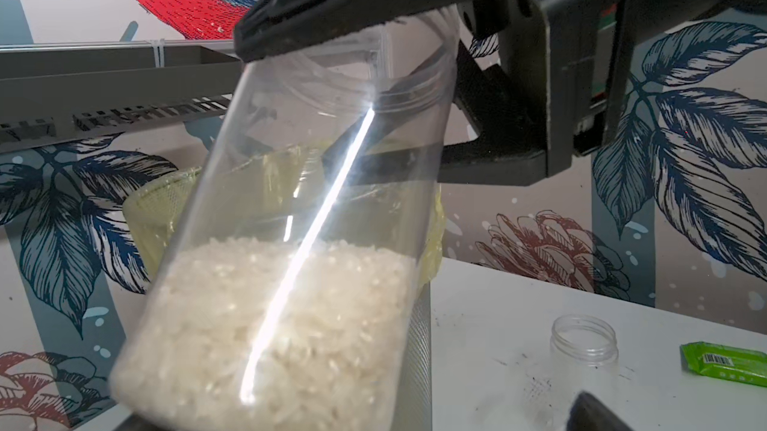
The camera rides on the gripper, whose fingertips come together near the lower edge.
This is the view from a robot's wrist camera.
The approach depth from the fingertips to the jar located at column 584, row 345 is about 19.2 cm.
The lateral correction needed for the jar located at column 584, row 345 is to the right.
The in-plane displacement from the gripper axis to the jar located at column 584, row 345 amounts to 18.9 cm to the right and 19.1 cm down.
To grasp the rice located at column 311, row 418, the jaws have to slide left.
